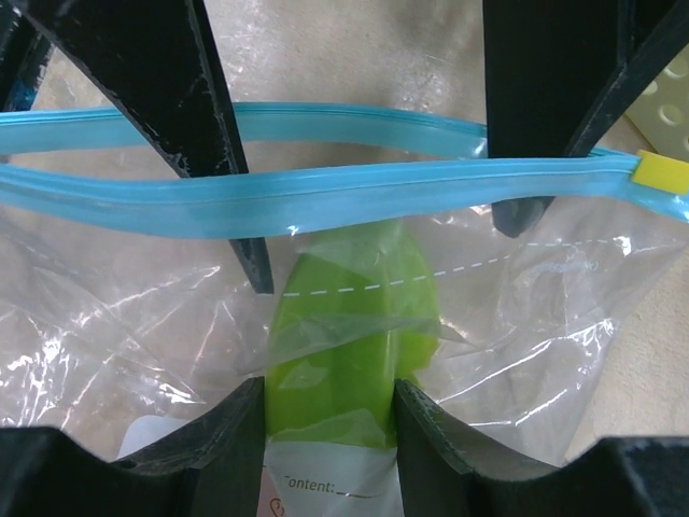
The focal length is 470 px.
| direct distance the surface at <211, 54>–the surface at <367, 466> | 11.4 centimetres |
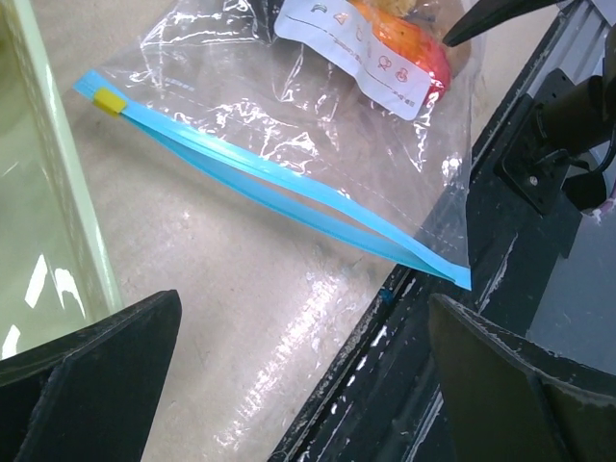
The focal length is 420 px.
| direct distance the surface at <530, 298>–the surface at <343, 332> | 18.4 centimetres |
